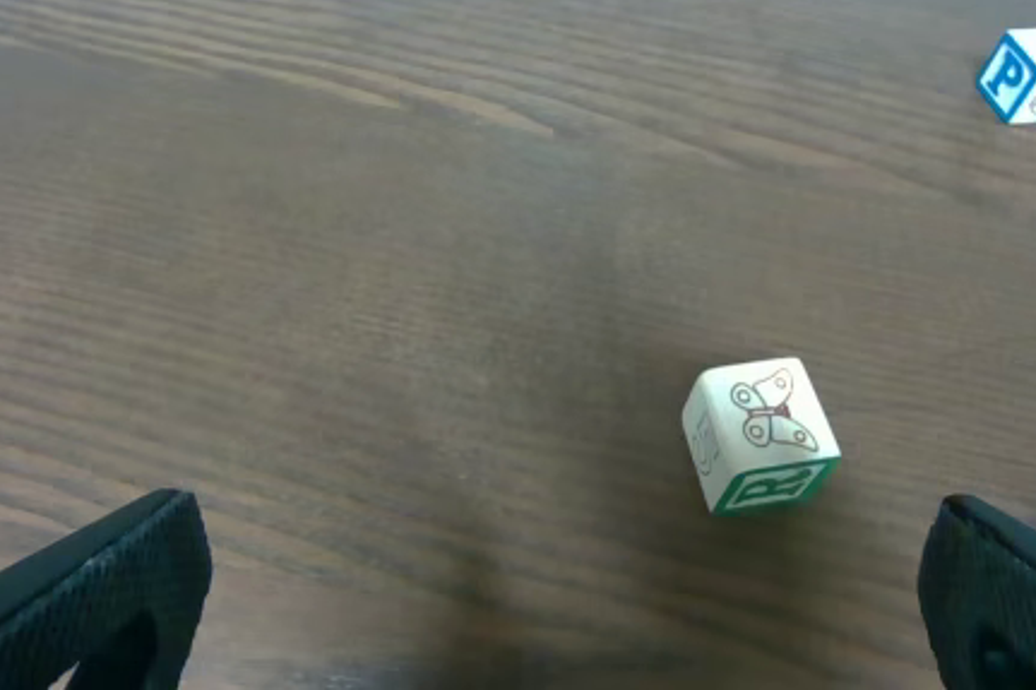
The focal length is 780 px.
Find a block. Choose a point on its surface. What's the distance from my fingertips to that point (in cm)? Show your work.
Where the fingertips would meet: pixel (550, 535), depth ≈ 9.5 cm
Block: pixel (753, 417), depth ≈ 20.4 cm
Forward = object depth − fingertip depth = 20.4 − 9.5 = 10.9 cm
Right of the fingertips ≈ 5.2 cm
Down from the fingertips ≈ 0.8 cm
Straight-line distance = √(forward² + right² + down²) = √(10.9² + 5.2² + 0.8²) = 12.1 cm
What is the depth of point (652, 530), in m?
0.214
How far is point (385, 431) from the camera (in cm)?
22.6
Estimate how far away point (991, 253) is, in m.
0.288
